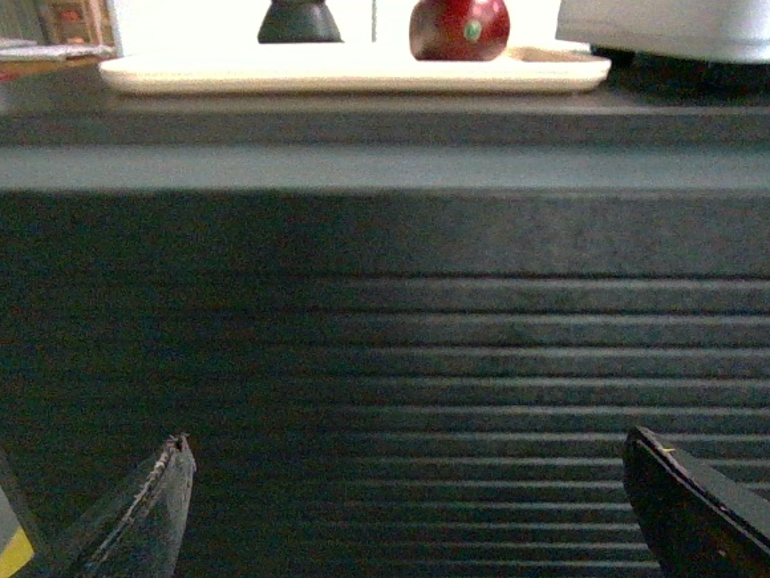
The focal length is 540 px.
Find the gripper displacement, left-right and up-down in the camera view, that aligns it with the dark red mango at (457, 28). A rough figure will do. Right by 6 cm, up by 6 cm
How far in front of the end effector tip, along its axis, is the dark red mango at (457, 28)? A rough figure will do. ~37 cm
